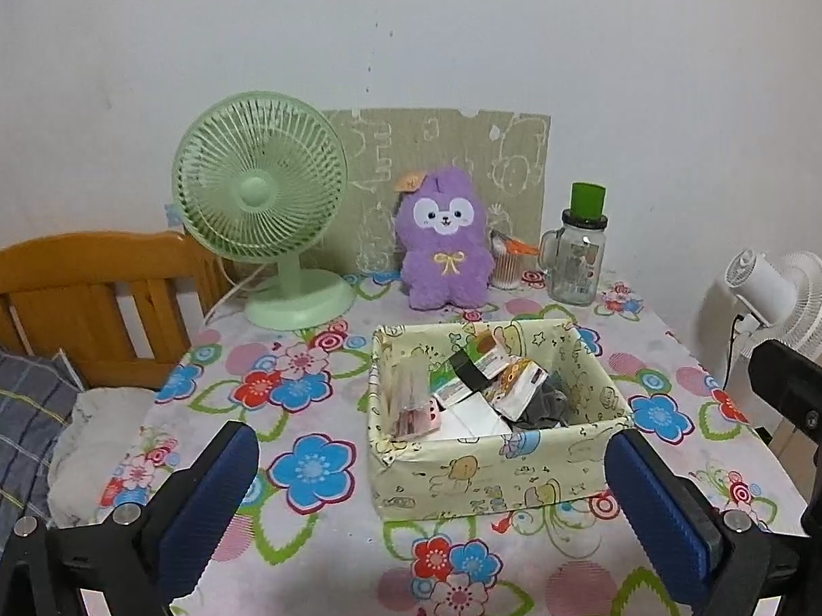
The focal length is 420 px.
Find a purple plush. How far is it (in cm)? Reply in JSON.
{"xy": [442, 219], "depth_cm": 60.8}
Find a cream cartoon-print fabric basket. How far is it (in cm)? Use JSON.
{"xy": [491, 473], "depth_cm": 27.8}
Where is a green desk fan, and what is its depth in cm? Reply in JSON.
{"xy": [260, 178], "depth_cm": 42.2}
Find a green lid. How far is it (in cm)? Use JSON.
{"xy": [589, 197], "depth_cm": 56.6}
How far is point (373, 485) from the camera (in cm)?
28.2
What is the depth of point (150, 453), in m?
0.34
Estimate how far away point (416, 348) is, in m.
0.40
